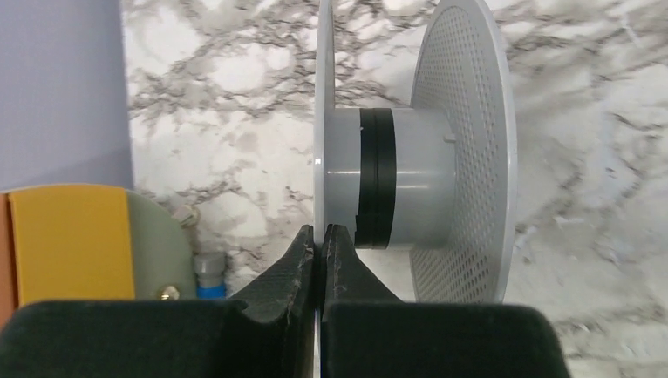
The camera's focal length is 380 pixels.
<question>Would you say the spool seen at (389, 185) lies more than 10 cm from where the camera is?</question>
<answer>yes</answer>
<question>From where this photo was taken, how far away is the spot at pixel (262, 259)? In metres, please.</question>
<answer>Estimated at 0.400 m.</answer>
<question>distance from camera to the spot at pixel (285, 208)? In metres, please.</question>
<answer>Depth: 0.382 m.</answer>
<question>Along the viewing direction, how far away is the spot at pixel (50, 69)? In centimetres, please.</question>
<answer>Around 47.3 cm.</answer>
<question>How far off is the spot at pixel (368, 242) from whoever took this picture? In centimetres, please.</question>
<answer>Its depth is about 18.5 cm.</answer>
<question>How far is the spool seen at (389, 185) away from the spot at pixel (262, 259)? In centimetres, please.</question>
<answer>roughly 26.3 cm</answer>
